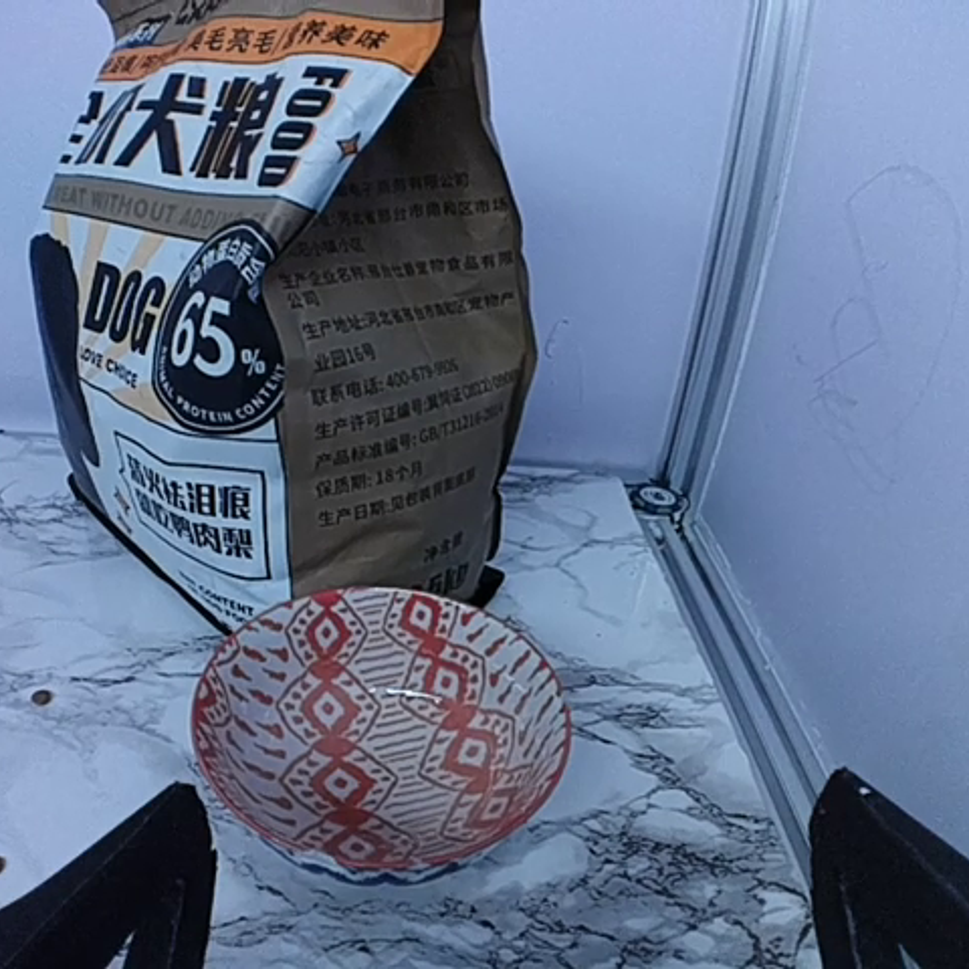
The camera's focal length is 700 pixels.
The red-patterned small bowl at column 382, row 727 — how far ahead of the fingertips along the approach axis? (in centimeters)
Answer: 12.1 cm.
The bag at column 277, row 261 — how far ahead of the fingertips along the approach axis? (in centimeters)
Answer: 14.7 cm.
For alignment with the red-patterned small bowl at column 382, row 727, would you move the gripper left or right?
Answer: Left.
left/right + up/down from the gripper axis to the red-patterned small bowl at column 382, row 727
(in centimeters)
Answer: Left by 4.7 cm; down by 10.5 cm.
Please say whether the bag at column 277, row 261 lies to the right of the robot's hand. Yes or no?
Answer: No.
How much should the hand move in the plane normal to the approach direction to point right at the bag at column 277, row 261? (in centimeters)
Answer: Left by 7.1 cm; up by 6.0 cm.
